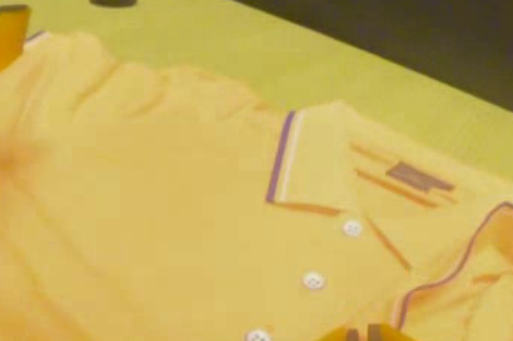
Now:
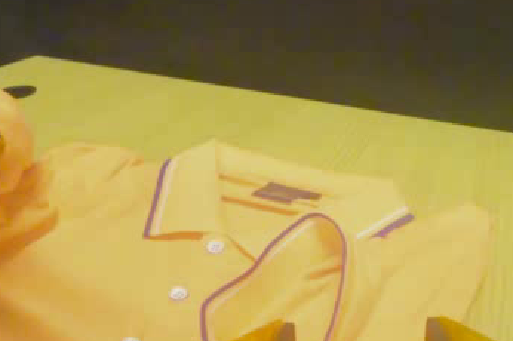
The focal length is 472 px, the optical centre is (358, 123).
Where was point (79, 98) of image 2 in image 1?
[182, 22]
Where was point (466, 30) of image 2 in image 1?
out of view
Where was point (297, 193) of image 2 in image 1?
[431, 181]
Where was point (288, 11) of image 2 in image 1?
out of view
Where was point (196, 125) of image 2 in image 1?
[313, 80]
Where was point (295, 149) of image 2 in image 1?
[419, 129]
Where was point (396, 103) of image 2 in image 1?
out of view
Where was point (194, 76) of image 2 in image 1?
[308, 27]
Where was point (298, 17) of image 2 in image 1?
out of view
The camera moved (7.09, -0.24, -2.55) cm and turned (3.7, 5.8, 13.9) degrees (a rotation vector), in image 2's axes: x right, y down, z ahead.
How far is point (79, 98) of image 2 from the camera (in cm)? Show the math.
In image 1: (182, 22)
Lens distortion: too large to triangulate
Estimated depth ≈ 49.7 cm
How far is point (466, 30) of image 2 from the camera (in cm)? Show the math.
In image 1: out of view, so can't triangulate
Estimated depth ≈ 47.8 cm
